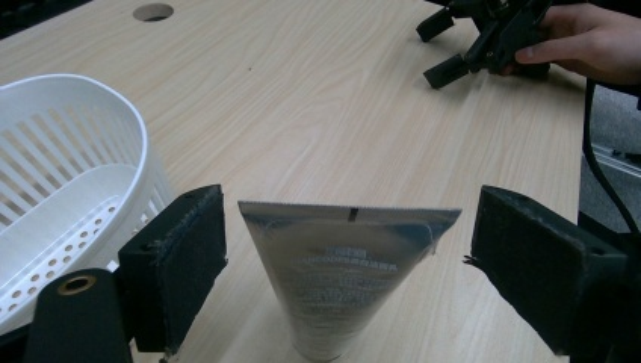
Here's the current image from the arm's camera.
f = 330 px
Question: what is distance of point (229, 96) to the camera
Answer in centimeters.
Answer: 33.1 centimeters

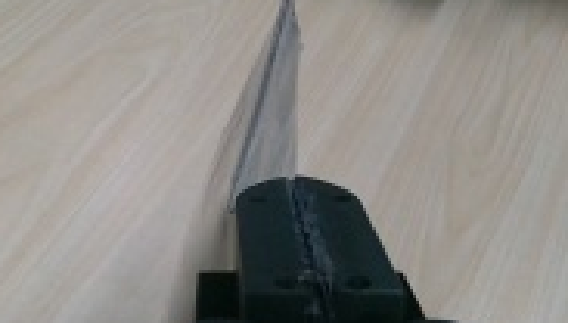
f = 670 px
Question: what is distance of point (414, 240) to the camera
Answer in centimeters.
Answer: 28.3 centimeters

